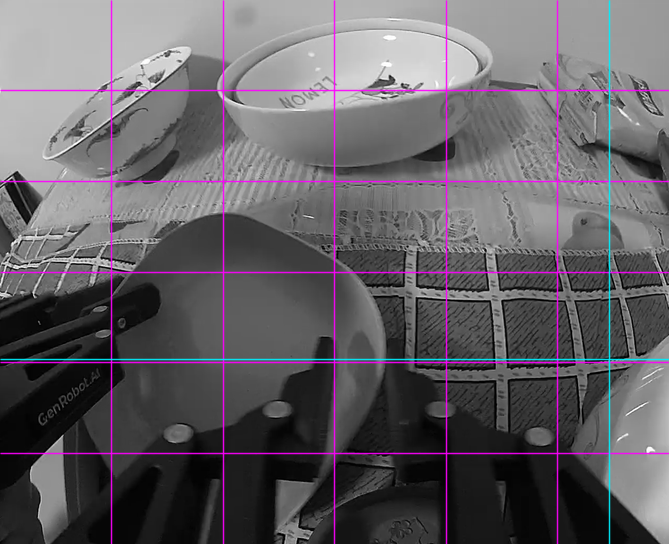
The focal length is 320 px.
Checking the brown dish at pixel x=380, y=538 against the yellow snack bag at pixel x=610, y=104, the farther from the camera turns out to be the yellow snack bag.
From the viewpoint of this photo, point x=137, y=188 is 25.7 centimeters away.
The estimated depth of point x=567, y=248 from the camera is 14.7 centimeters.
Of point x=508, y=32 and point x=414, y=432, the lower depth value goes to point x=414, y=432.
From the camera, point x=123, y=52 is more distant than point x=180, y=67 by 5.7 centimeters.
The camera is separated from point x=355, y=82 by 25.9 centimeters.
